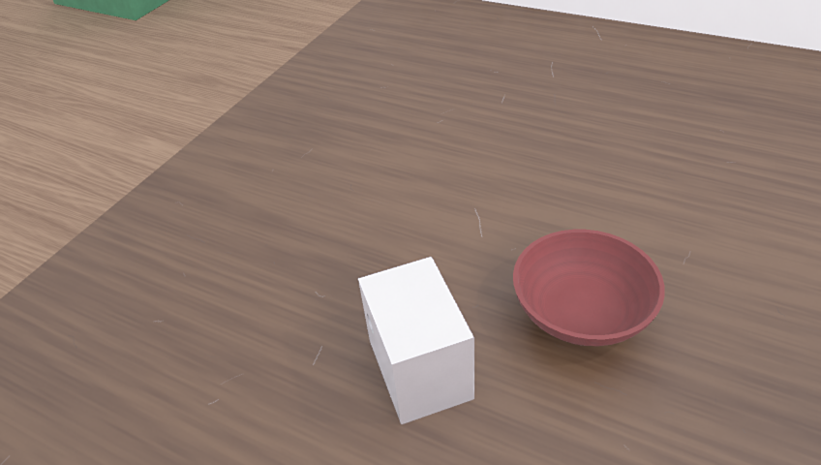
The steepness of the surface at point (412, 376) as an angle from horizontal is 90°.
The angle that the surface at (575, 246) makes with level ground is 63°.
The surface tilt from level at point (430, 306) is 0°.
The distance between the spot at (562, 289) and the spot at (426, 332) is 129 millimetres.
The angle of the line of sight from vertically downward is 46°.
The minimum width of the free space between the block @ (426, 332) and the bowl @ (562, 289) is 46 millimetres.
